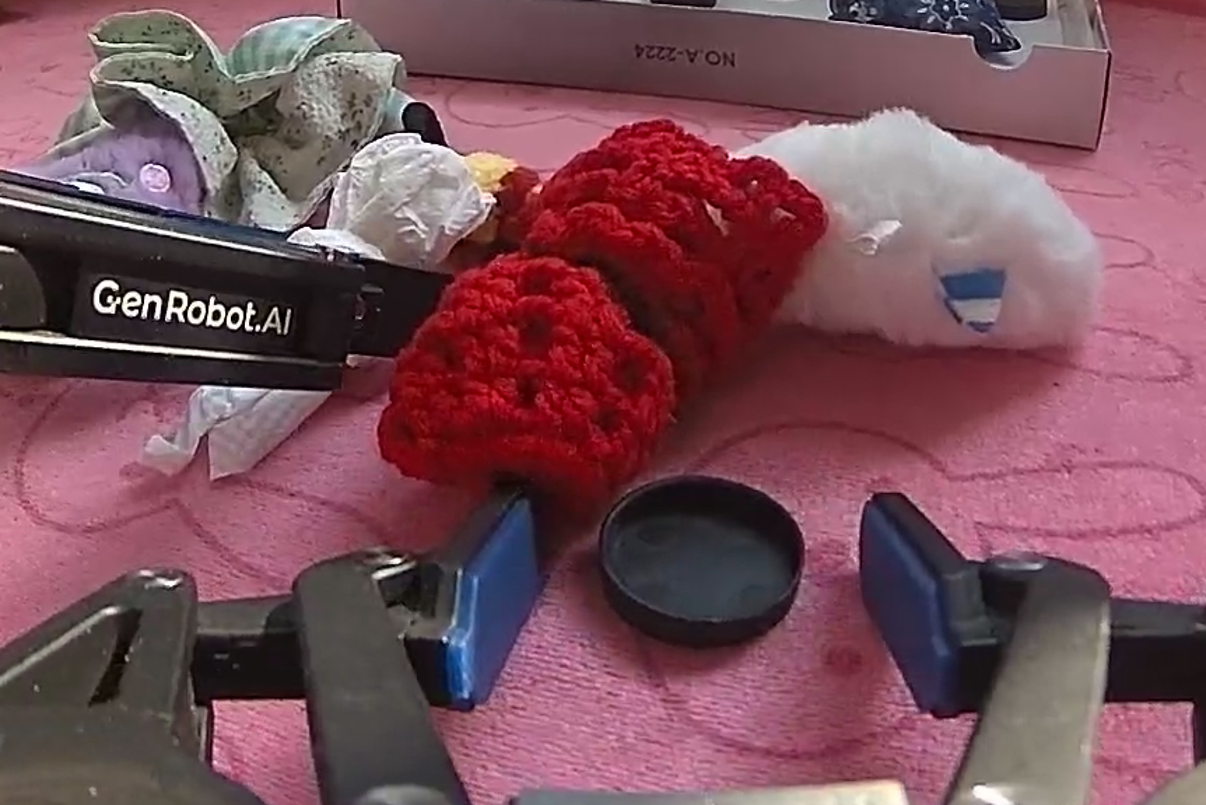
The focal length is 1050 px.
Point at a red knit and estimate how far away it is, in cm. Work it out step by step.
Pixel: (613, 308)
Edge pixels: (513, 252), (682, 398)
Span in pixels = √((682 - 513)² + (398 - 252)²) = 223 px
True span ≈ 3.8 cm
Depth = focal length · true span / span in pixels = 1050 · 3.8 / 223 = 17.9 cm
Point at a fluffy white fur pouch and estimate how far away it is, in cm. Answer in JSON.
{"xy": [935, 240], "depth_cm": 19.3}
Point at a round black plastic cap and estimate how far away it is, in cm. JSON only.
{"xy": [700, 559], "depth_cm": 15.5}
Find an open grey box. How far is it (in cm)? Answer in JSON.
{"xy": [724, 58], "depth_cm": 35.9}
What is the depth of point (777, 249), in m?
0.190
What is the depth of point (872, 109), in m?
0.352
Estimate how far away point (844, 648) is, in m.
0.152
